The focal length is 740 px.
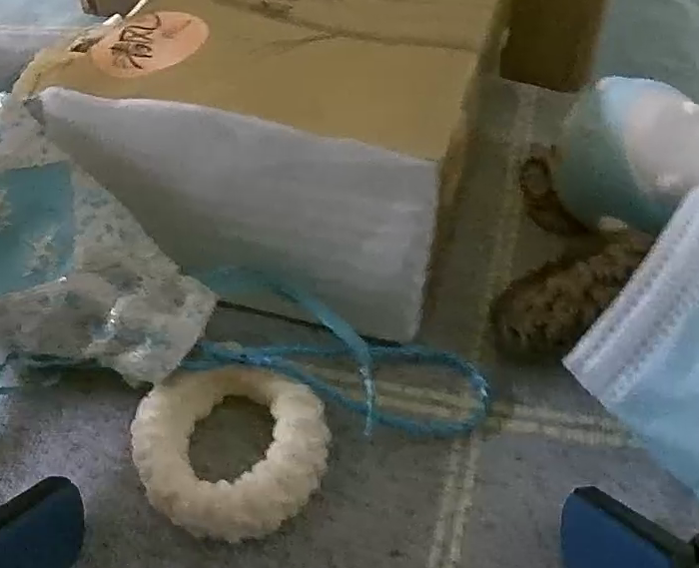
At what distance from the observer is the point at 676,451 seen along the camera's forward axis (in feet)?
0.48

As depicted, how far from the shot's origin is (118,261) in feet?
0.52

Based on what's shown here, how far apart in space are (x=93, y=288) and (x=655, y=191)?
0.14 metres

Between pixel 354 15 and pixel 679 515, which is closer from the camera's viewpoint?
pixel 679 515

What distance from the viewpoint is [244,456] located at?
0.532 feet

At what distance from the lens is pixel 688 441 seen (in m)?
0.14

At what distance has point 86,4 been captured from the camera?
307 millimetres

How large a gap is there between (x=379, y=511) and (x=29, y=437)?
0.08m

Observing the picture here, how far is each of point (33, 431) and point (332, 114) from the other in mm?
101

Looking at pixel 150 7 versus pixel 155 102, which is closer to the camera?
pixel 155 102

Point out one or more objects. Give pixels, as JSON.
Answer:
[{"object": "cream knitted ring", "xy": [232, 457]}, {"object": "thin blue cord", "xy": [351, 367]}]

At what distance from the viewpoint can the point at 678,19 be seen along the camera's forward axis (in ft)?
1.07

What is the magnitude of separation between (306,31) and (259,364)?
0.08 metres

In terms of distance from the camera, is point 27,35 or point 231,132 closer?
point 231,132

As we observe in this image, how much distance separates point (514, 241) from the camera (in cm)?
21.6

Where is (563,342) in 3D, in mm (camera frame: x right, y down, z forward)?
(47, 13, 158)

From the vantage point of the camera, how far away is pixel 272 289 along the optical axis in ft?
0.59

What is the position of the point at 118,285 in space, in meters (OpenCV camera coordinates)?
(-0.050, 0.000, 0.158)
